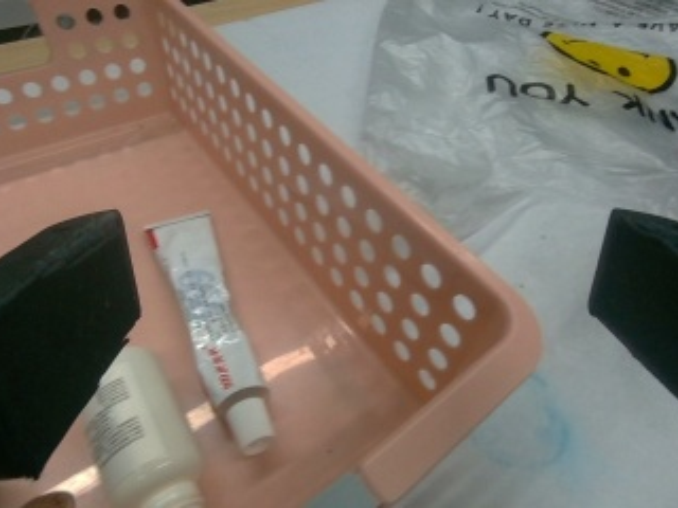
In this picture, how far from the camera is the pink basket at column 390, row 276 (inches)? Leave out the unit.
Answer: 6.7
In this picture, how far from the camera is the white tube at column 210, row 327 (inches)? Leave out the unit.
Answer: 7.5
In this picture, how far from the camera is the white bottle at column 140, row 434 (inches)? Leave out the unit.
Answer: 5.9
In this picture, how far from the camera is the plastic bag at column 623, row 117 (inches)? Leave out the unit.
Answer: 13.5
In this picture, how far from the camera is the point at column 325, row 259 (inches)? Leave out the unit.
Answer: 8.2
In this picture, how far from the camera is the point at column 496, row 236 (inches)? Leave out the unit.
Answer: 10.2
